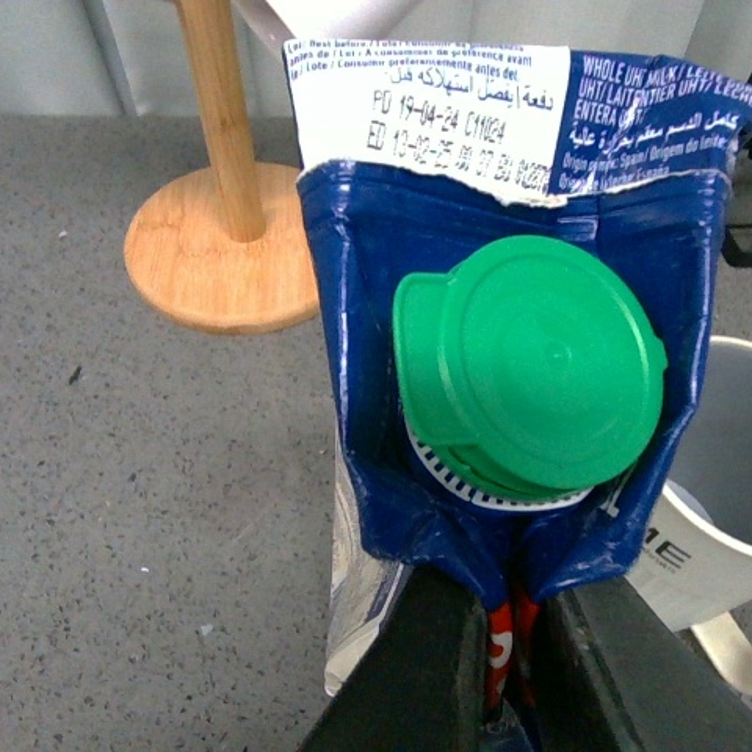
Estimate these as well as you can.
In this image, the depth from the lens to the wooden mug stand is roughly 13 inches.
